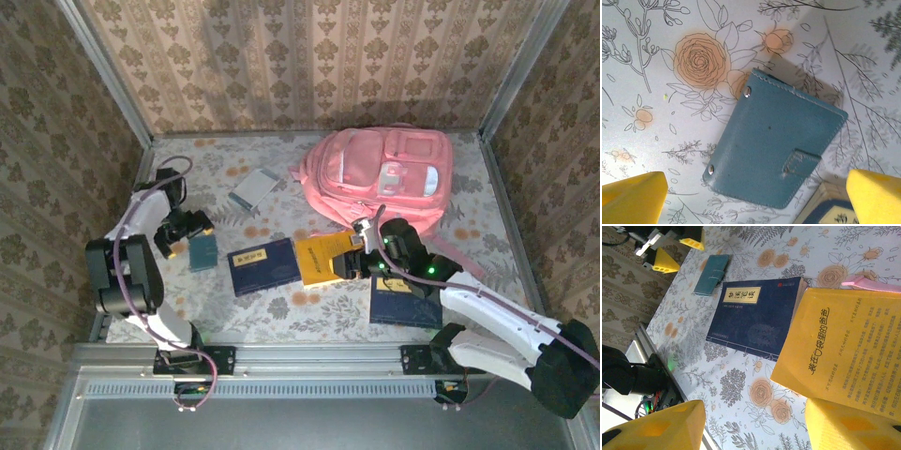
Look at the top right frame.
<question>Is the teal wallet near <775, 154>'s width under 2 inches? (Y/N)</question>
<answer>N</answer>
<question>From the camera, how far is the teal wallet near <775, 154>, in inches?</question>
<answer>5.5 inches</answer>
